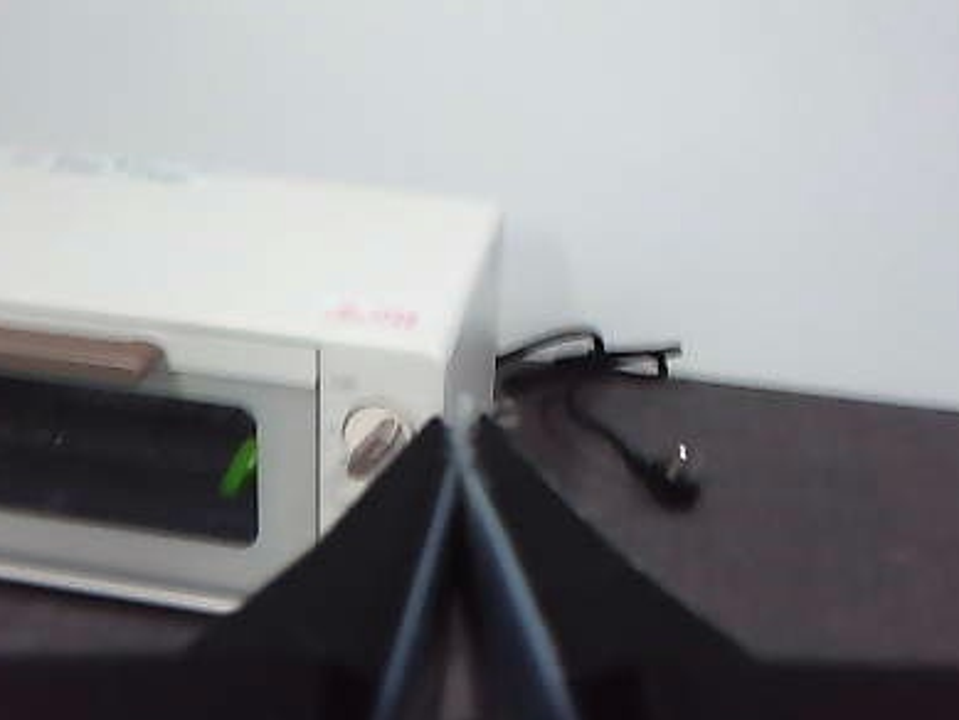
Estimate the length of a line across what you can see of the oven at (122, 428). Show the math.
Actual size ~ 26.2 cm
Edges: (106, 596), (147, 174)
Size in the image = sqrt((147 - 106)**2 + (596 - 174)**2) = 424 px
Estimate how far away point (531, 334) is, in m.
0.953
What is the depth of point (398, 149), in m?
0.902
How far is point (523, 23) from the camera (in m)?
0.843
